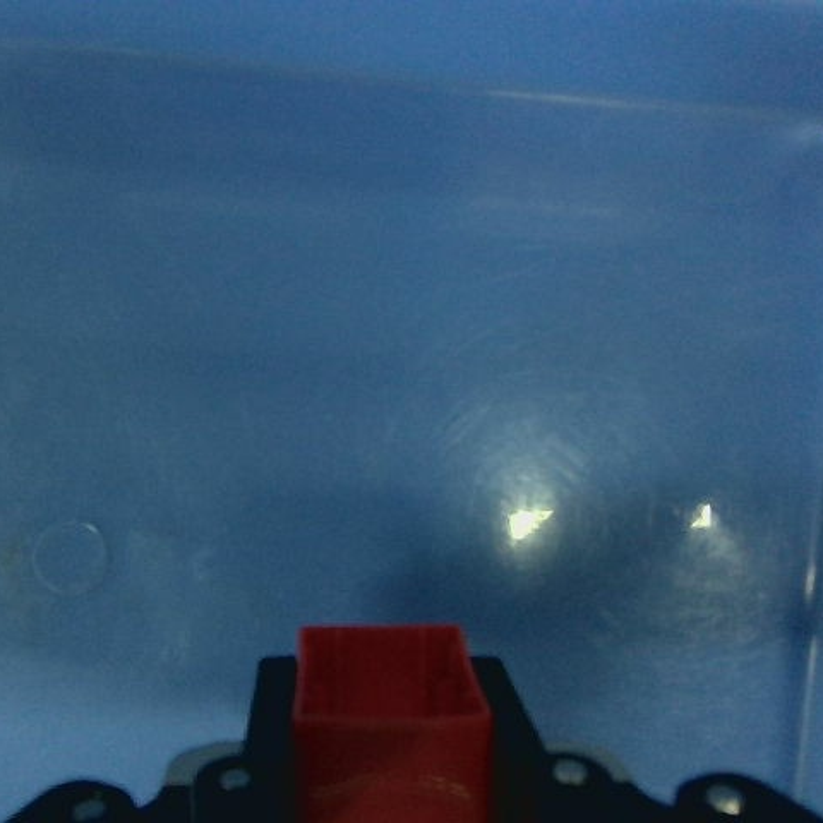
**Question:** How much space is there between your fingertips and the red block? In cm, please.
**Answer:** Approximately 3.3 cm.

